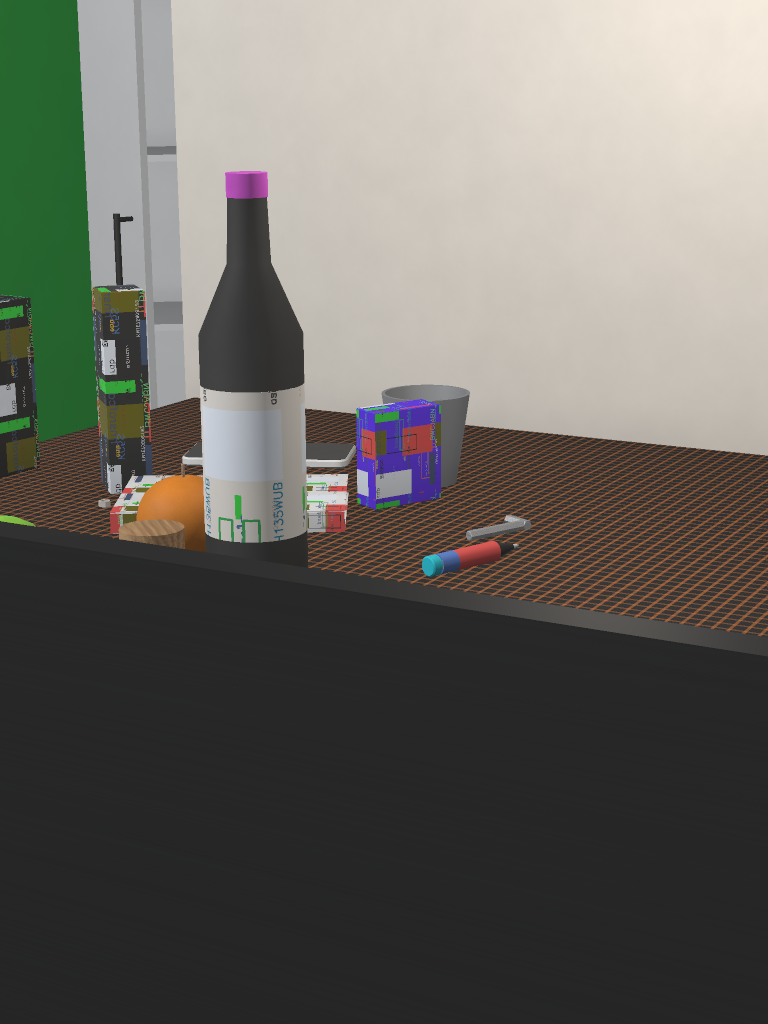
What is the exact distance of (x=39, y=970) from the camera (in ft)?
2.698

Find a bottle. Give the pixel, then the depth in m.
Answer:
(253,395), 1.263 m

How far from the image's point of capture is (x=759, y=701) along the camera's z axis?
24.28 inches

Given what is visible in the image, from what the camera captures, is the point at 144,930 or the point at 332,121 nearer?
the point at 144,930

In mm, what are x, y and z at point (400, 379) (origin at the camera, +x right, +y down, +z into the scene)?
(18, -142, 1915)

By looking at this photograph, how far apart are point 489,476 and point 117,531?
0.372 m

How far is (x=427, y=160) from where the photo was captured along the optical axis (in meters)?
1.842

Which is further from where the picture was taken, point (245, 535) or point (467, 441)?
point (467, 441)

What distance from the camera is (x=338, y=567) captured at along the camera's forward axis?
4.491 ft

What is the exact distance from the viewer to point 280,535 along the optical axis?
1294 millimetres

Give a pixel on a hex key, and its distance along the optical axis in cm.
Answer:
[500, 529], 145.5 cm

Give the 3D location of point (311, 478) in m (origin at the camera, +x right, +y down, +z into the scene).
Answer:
(-0.064, -0.030, 1.578)

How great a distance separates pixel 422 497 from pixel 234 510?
0.313 meters

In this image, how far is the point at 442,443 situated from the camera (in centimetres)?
160.1

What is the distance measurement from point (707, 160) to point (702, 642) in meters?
1.152

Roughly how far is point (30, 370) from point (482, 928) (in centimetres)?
109.5

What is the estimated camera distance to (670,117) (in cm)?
170.5

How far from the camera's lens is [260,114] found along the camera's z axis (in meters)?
1.928

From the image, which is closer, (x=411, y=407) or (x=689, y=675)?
(x=689, y=675)
